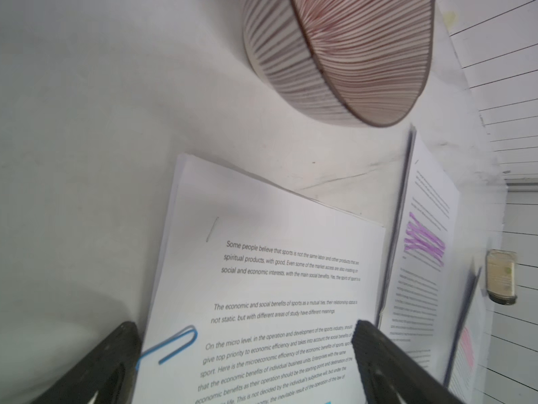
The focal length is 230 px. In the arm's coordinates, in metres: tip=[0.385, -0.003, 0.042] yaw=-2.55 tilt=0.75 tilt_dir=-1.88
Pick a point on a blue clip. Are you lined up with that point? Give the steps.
Blue clip: pixel (170, 346)
Spot straight below the gripper: (208, 305)
Error right in the image ≈ -0.020 m
Error up in the image ≈ -0.013 m
Image right, in the arm's axes = (cos(yaw), sin(yaw)) = (cos(-2.55), sin(-2.55)) = (-0.830, -0.558)
Image up, in the arm's axes = (-sin(yaw), cos(yaw)) = (0.558, -0.830)
Move = error right × image right + error up × image up = -0.020 × (-0.830, -0.558) + (-0.013) × (0.558, -0.830) = (0.009, 0.022) m
New position = tip + move = (0.385, -0.003) + (0.009, 0.022) = (0.394, 0.019) m
Length of the move = √(0.009² + 0.022²) = 0.024 m
Lined up (within 0.02 m)? 0.024 ≥ 0.02, so no
